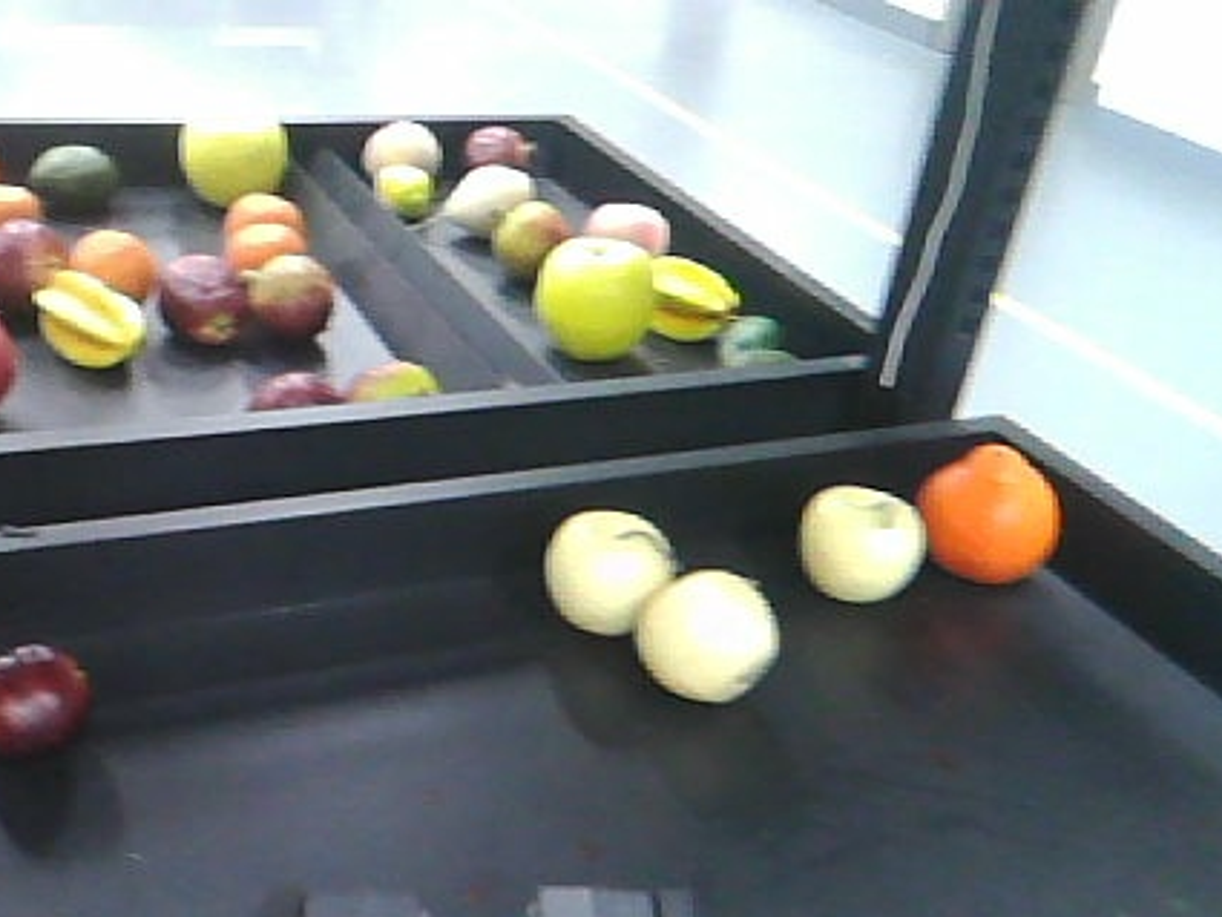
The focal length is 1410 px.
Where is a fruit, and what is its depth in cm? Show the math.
Location: (990, 510)
Edges: (956, 461), (1025, 577)
Size in the image = sqrt((1025 - 956)^2 + (577 - 461)^2) = 135 px
True size: about 9.5 cm
Distance from the camera = focal length * true size / size in the image = 1410 * 9.5 / 135 = 99.2 cm
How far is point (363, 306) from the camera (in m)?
1.325
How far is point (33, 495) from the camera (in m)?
0.930
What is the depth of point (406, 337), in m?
1.251
